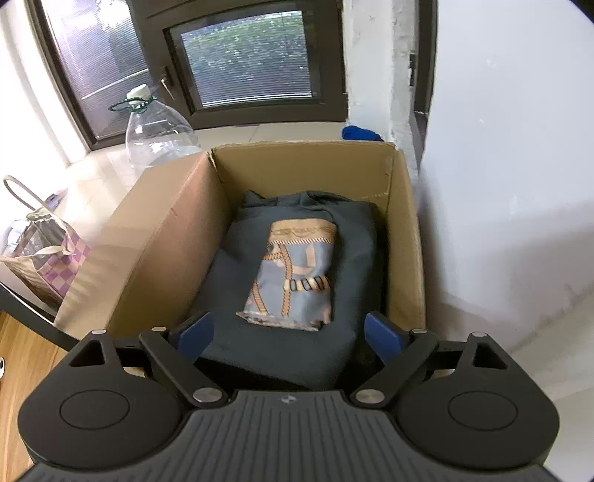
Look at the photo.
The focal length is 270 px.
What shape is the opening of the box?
The opening of the box is roughly rectangular.

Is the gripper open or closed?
The gripper is open, with its two fingers spread apart.

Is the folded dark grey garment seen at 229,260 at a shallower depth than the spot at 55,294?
yes

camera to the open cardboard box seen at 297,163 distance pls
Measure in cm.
The camera is 39.4 centimetres from the open cardboard box seen at 297,163.

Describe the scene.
An open cardboard box holding dark fabric, with a smaller patterned cloth on top, sits in front of a black gripper with blue-tipped fingers. Behind it are a dark-framed window and a large clear plastic bottle on a pale ledge. A woven bag with a pink checked pattern is on the left, and a white wall is on the right.

